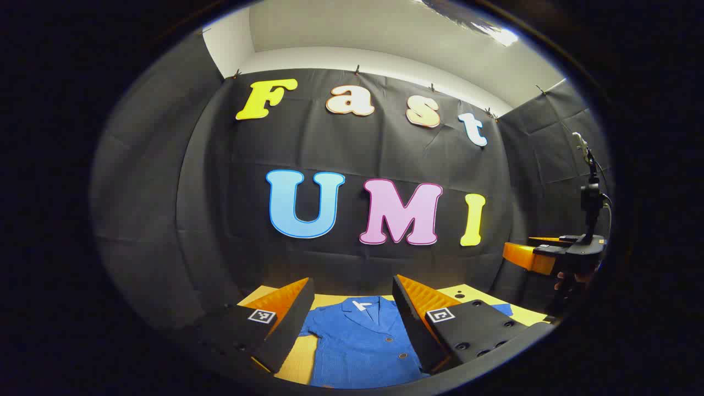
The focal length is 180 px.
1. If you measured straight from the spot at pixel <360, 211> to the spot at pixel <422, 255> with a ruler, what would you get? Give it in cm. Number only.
37.2
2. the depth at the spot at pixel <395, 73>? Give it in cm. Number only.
71.0
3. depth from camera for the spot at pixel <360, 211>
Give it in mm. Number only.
699
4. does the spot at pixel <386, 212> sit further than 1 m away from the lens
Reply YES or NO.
NO.
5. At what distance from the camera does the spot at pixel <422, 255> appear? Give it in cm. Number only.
72.5
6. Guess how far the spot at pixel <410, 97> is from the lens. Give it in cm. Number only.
71.4
